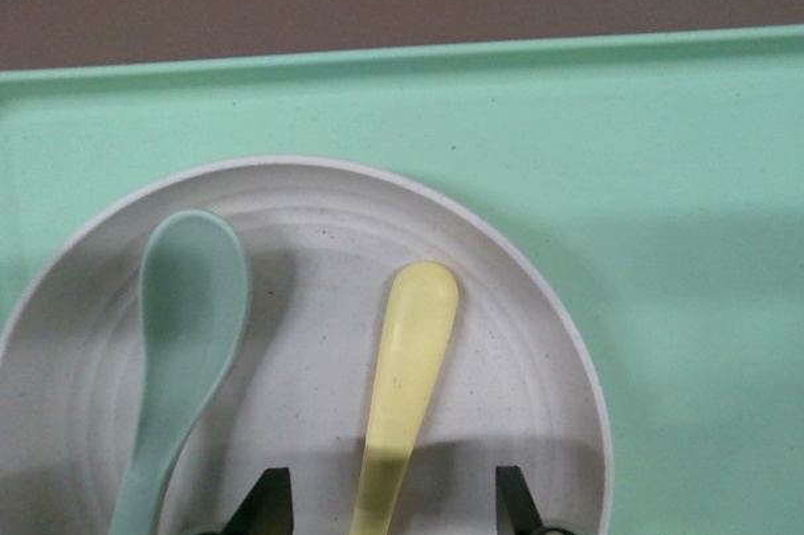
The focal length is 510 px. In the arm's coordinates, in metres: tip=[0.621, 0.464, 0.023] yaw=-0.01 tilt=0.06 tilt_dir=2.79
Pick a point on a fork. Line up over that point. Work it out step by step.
Fork: at (396, 419)
Where the gripper would land: (396, 476)
Offset right in the image ≈ 0.000 m
Offset up in the image ≈ 0.020 m
Image right, in the arm's axes = (cos(yaw), sin(yaw)) = (cos(-0.01), sin(-0.01)) = (1.000, -0.010)
Image up, in the arm's axes = (-sin(yaw), cos(yaw)) = (0.010, 1.000)
Move = offset right * image right + offset up * image up = 0.000 * (1.000, -0.010) + 0.020 * (0.010, 1.000) = (0.000, 0.020) m
New position = tip + move = (0.621, 0.464) + (0.000, 0.020) = (0.621, 0.484) m
Distance to move = sqrt(0.000^2 + 0.020^2) = 0.02000 m
Lined up before moving (within 0.02 m)? 0.02000 >= 0.02, so no
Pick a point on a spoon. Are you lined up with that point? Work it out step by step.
Spoon: at (179, 352)
Where the gripper would land: (396, 476)
Offset right in the image ≈ -0.069 m
Offset up in the image ≈ 0.043 m
Image right, in the arm's axes = (cos(yaw), sin(yaw)) = (cos(-0.01), sin(-0.01)) = (1.000, -0.010)
Image up, in the arm's axes = (-sin(yaw), cos(yaw)) = (0.010, 1.000)
Move = offset right * image right + offset up * image up = -0.069 * (1.000, -0.010) + 0.043 * (0.010, 1.000) = (-0.069, 0.044) m
New position = tip + move = (0.621, 0.464) + (-0.069, 0.044) = (0.552, 0.508) m
Distance to move = sqrt((-0.069)^2 + 0.044^2) = 0.082 m
Lined up (within 0.02 m)? 0.082 >= 0.02, so no
